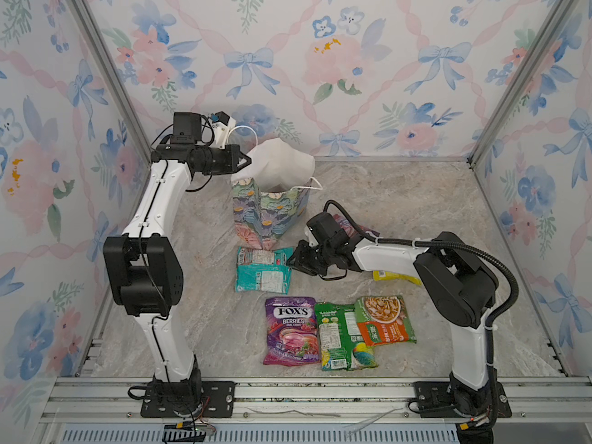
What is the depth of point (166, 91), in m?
1.056
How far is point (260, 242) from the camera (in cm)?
96.7
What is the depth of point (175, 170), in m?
0.612
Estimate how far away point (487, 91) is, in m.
1.052
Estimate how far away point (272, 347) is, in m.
0.814
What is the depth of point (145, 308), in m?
0.557
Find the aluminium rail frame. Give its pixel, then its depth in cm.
(267, 414), 74.1 cm
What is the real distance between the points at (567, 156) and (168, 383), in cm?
104.9
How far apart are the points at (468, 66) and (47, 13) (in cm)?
109.2
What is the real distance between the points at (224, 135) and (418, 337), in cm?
68.7
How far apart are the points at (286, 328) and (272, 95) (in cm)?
68.6
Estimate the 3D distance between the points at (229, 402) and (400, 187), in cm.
81.4
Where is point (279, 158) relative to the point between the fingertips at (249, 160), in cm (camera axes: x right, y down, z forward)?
7.7, -0.8, 3.2
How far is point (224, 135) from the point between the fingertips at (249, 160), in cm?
10.9
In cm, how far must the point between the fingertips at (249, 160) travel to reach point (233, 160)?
11.2
